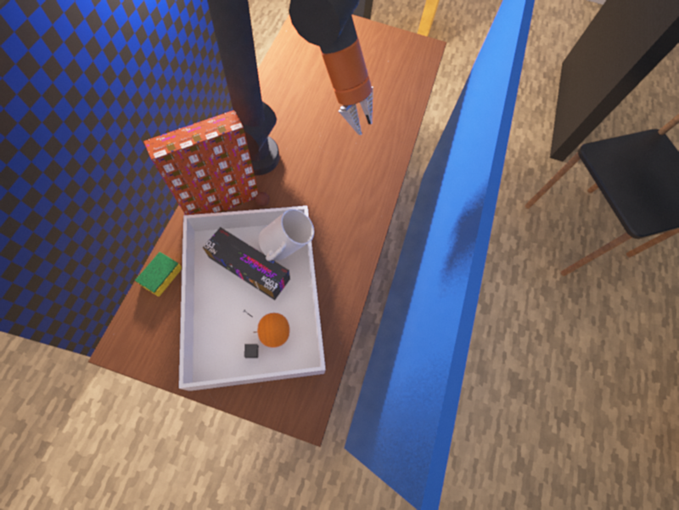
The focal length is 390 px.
I want to know how far the mug at pixel (279, 239) is from the camera. I need it in inches.
Answer: That's 34.2 inches.
Say the depth of the block at pixel (251, 351). I need it in inches.
Answer: About 34.4 inches from the camera.
how far away is the box at pixel (206, 165) from the camera in this shot
I need it in inches.
Answer: 33.7 inches or so.
distance from the block at pixel (251, 351) to the box at pixel (206, 165)? I need it in inches.
Answer: approx 16.7 inches
How much distance separates the camera from the sponge at pixel (159, 274)? I need it in inches.
Answer: I'd estimate 36.3 inches.
